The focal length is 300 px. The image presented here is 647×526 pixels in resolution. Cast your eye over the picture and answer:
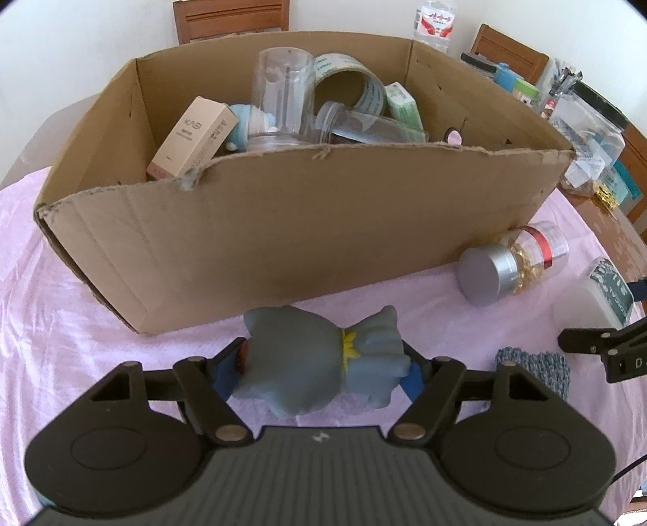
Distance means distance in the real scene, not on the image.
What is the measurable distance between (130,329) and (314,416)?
11.9 centimetres

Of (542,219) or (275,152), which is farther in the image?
(542,219)

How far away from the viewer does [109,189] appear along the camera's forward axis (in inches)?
2.88

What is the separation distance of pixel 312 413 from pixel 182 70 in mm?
286

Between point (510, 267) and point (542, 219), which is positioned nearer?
point (510, 267)

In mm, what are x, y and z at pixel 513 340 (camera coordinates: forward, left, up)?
(170, -129, -52)

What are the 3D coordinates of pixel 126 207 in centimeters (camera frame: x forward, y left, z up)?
(8.0, 6.2, 1.8)

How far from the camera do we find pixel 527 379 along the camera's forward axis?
7.4 centimetres

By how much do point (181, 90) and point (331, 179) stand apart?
0.23 m

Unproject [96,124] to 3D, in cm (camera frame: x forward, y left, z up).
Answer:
(11.9, 12.5, 7.8)

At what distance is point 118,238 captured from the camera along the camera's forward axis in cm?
8.9

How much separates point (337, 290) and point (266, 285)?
0.05 m

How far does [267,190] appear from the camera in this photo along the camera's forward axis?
94mm

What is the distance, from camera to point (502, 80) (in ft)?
1.40

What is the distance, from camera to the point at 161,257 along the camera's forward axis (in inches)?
4.09

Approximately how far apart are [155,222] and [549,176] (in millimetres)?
208

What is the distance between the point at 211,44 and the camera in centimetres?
20.1

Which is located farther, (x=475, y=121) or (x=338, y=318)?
(x=475, y=121)

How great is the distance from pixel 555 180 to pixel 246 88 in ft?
0.89

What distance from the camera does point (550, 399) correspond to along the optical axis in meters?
0.06

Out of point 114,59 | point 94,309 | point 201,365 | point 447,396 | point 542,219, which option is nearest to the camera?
point 447,396

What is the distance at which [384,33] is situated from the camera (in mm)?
928

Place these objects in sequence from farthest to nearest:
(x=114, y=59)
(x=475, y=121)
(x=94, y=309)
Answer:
(x=114, y=59), (x=475, y=121), (x=94, y=309)
